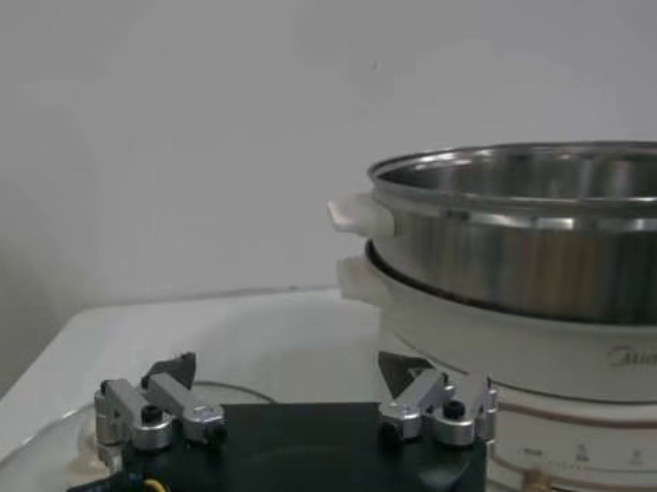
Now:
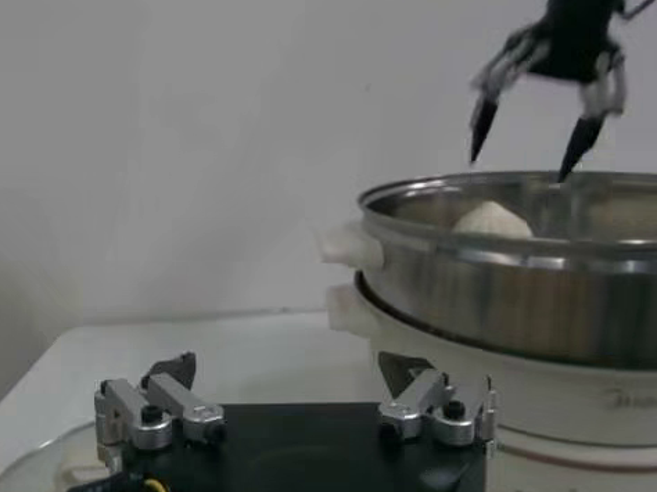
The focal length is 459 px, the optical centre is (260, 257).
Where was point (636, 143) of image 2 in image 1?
[648, 114]
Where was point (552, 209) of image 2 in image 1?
[561, 179]
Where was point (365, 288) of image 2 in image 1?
[375, 258]
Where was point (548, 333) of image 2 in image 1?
[557, 292]
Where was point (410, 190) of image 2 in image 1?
[420, 163]
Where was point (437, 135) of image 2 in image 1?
[445, 109]
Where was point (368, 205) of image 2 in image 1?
[378, 176]
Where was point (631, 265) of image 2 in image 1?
[640, 223]
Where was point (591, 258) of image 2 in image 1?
[600, 217]
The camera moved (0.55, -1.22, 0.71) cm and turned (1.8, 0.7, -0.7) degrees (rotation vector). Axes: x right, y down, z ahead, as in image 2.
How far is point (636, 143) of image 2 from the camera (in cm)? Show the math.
Same point in image 1: (648, 114)
Lens distortion: small
With the camera's turn undone = (648, 114) rotated by (-1.8, -0.7, 0.7) degrees = (637, 136)
Parallax in y = 136 - 143 = -7 px, too small to triangulate
Estimated depth ~ 67.4 cm
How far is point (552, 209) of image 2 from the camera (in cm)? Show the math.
Same point in image 1: (561, 179)
Lens distortion: small
With the camera's turn undone = (561, 179) rotated by (-1.8, -0.7, 0.7) degrees = (552, 198)
Parallax in y = 198 - 209 = -11 px
Pixels from centre = 198 - 257 = -59 px
Depth = (focal length * move down - pixels from centre * move ahead) / parallax = (459 * (-1.22) - (-59) * 0.71) / (-11) = (-559.98 - (-41.89)) / (-11) = -518.09 / (-11) = 47.1 cm
